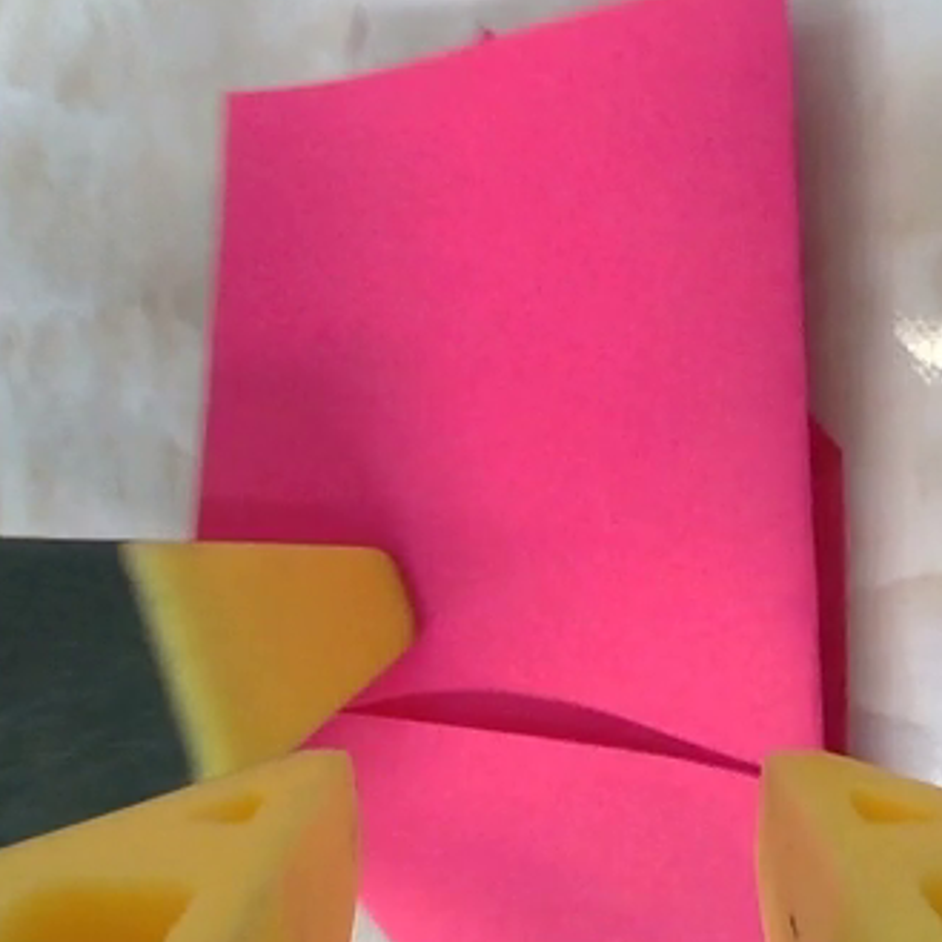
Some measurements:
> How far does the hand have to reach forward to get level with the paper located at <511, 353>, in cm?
8.5 centimeters
